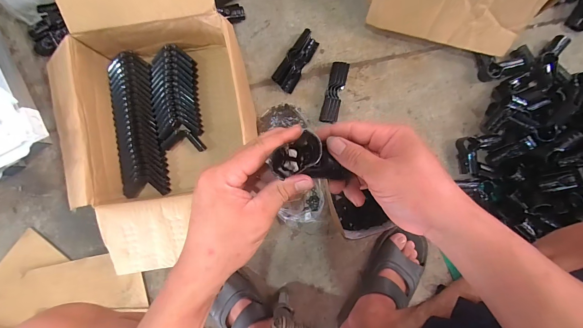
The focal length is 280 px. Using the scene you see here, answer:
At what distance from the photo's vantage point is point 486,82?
2.192ft

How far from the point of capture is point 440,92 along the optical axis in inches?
26.13

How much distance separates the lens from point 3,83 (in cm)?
50.4

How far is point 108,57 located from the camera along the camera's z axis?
24.43 inches

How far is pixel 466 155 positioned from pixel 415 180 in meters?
0.476

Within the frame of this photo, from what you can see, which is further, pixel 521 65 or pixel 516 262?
pixel 521 65

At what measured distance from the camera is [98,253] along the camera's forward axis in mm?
637

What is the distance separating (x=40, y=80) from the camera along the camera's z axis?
26.32 inches

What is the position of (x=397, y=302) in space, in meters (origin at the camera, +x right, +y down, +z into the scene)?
(0.209, 0.275, 0.561)

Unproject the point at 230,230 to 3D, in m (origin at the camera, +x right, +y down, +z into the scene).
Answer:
(-0.050, 0.055, 0.234)

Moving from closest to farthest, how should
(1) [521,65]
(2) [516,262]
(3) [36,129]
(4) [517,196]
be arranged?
(2) [516,262] < (3) [36,129] < (4) [517,196] < (1) [521,65]

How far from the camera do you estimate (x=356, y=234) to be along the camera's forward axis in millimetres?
576

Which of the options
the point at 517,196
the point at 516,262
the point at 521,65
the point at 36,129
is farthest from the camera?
the point at 521,65

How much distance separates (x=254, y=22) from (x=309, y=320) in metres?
0.690

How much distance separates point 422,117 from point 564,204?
0.310m

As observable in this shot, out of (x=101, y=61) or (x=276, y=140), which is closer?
(x=276, y=140)

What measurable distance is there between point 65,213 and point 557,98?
1.128m

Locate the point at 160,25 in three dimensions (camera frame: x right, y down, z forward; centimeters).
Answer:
(-25.5, -26.9, 54.9)

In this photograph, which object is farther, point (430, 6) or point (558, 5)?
point (558, 5)

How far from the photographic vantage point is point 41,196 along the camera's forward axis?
64.0 cm

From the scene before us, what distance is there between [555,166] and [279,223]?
1.821 feet

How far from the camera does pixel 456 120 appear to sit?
0.647 metres

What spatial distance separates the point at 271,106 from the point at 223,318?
46.6 centimetres
